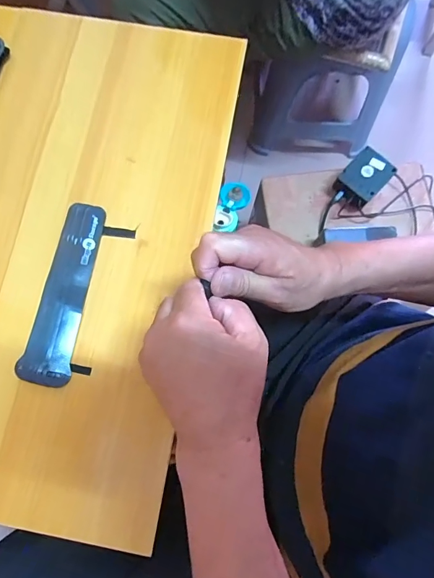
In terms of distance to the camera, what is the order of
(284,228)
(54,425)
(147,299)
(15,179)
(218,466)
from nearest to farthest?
(218,466), (54,425), (147,299), (15,179), (284,228)

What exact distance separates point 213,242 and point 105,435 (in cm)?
21.7

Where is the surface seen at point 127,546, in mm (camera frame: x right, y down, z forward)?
(-83, 239, 318)

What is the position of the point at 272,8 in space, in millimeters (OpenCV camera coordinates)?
(81, -426, 643)

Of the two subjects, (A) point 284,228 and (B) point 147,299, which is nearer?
(B) point 147,299

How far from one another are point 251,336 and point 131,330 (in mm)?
173

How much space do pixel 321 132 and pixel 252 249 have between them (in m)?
0.821

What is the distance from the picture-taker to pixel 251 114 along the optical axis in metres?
0.978

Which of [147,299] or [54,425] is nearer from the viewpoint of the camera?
[54,425]

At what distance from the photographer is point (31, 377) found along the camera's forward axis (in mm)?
356

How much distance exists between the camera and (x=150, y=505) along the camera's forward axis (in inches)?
13.05

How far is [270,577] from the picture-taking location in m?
0.227

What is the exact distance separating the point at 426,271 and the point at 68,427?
359 millimetres

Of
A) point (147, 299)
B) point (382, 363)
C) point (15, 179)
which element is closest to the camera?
point (382, 363)

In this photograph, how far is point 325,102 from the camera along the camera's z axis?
1.066 m

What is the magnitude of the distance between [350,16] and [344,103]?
0.452 m

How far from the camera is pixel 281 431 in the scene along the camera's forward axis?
1.339ft

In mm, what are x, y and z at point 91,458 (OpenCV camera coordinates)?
(-120, 164, 337)

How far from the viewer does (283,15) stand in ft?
2.116

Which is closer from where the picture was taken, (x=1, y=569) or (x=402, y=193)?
(x=1, y=569)

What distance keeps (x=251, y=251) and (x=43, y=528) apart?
1.028 ft

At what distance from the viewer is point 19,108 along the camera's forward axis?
48.1 cm

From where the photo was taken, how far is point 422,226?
0.768m
